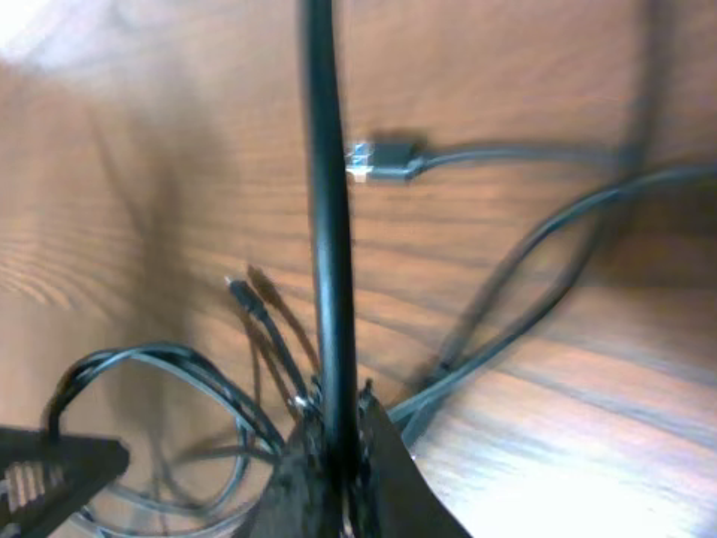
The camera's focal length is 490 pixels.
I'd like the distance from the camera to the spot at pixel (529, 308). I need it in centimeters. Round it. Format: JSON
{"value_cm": 16}

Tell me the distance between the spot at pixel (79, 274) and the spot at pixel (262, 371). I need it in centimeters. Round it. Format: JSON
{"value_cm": 24}

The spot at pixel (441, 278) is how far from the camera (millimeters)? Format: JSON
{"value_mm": 180}

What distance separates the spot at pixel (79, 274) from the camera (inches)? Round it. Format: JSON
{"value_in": 15}

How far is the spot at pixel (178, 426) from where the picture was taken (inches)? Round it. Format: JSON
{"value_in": 11}

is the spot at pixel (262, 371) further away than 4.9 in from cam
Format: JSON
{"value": true}

